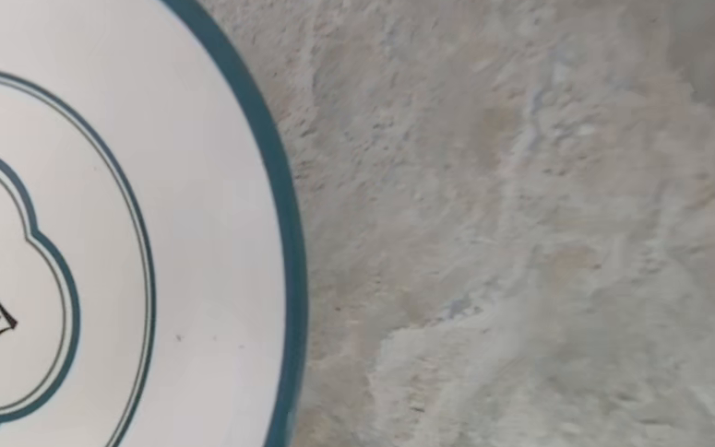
The spot at (631, 156) is how far from the camera, in millimeters? 172 mm
What's the depth to the spot at (411, 185), in millimeters? 169 mm
How far does the spot at (391, 188) lie from the point of view of this shot, in millimeters? 169 mm
